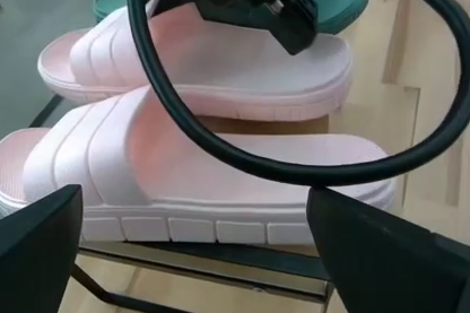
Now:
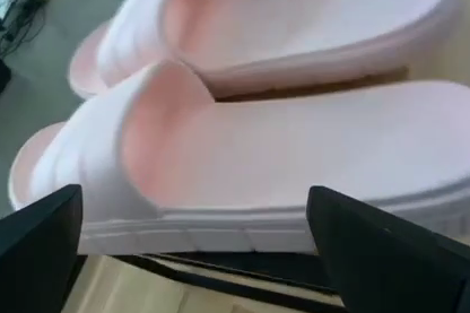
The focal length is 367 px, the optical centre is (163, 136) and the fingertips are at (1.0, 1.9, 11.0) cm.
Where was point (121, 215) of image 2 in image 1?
[115, 201]
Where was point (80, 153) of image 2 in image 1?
[86, 147]
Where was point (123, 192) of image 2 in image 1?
[124, 181]
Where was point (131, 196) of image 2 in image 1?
[130, 184]
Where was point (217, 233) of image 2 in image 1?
[192, 223]
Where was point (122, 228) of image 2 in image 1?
[112, 213]
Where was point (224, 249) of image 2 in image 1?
[191, 239]
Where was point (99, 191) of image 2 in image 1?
[102, 179]
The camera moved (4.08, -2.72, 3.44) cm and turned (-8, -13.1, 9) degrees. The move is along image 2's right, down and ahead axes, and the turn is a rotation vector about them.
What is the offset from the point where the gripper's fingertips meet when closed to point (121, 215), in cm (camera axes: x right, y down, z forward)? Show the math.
In image 1: (115, 201)
Lens distortion: small
Corrected for the turn = (115, 201) rotated by (8, 13.1, -9) degrees = (206, 149)
Shift in x = 206 - 121 = 85 px
Pixels from centre = 206 - 163 = 43 px
Depth = (focal length * move right - pixels from centre * move ahead) / shift = (367 * 4.08 - 43 * 3.44) / 85 = (1497.36 - 147.92) / 85 = 1349.44 / 85 = 15.9 cm
Right of the camera = (x - centre x) * depth / focal length = (121 - 163) * 15.9 / 367 = -1.8 cm
Down from the camera = (y - centre y) * depth / focal length = (215 - 136) * 15.9 / 367 = 3.4 cm
From the fingertips = (right, down, depth) - fingertips = (-1.8, 3.4, 15.9) - (1.0, 1.9, 11.0) = (-2.8, 1.5, 4.9) cm
If I closed now, would that point be between the fingertips? no
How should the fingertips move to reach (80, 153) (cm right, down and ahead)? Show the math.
In image 1: (86, 147)
Lens distortion: small
Corrected for the turn = (86, 147) rotated by (8, 13.1, -9) degrees = (169, 101)
Shift in x = 169 - 80 = 89 px
Pixels from centre = 169 - 163 = 6 px
Depth = (focal length * move right - pixels from centre * move ahead) / shift = (367 * 4.08 - 6 * 3.44) / 89 = (1497.36 - 20.64) / 89 = 1476.72 / 89 = 16.6 cm
Right of the camera = (x - centre x) * depth / focal length = (80 - 163) * 16.6 / 367 = -3.8 cm
Down from the camera = (y - centre y) * depth / focal length = (153 - 136) * 16.6 / 367 = 0.8 cm
From the fingertips = (right, down, depth) - fingertips = (-3.8, 0.8, 16.6) - (1.0, 1.9, 11.0) = (-4.8, -1.1, 5.6) cm
If I closed now, would that point be between the fingertips? no
